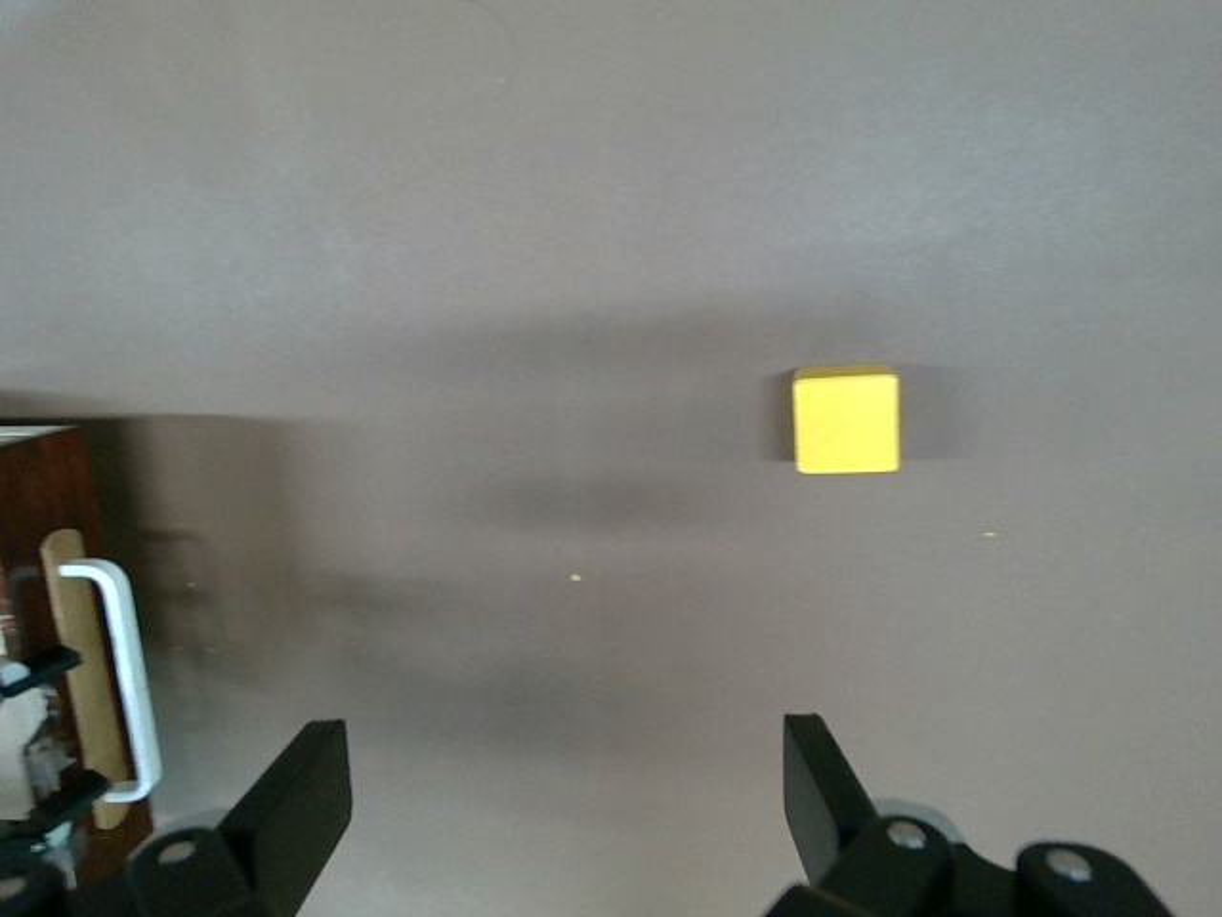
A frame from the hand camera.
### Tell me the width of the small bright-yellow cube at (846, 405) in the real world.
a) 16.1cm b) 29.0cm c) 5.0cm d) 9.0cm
c)

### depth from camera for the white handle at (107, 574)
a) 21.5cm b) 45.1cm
b)

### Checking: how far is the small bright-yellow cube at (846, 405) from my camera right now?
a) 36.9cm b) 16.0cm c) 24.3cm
a)

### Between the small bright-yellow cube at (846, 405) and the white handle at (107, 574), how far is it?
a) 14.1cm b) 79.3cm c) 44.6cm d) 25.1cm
c)

